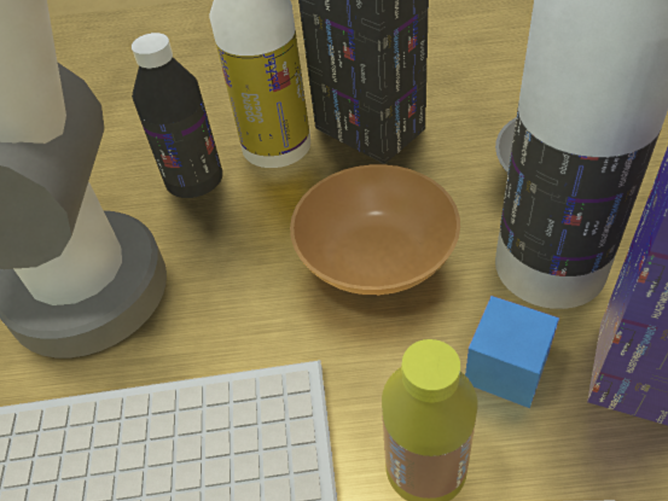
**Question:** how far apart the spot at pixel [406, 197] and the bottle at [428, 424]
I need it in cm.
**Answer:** 26.5 cm

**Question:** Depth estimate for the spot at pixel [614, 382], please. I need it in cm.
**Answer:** 43.4 cm

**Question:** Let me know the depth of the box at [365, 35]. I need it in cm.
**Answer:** 54.4 cm

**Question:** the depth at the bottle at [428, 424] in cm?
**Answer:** 35.4 cm

